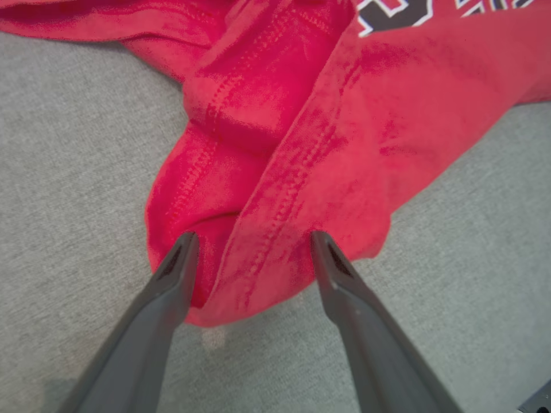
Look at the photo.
the point at (x=263, y=380) depth - 4.7 inches
spatial distance the jersey at (x=353, y=143) to the point at (x=181, y=386) - 4.7 inches
the jersey at (x=353, y=143) distance to camera - 4.5 inches
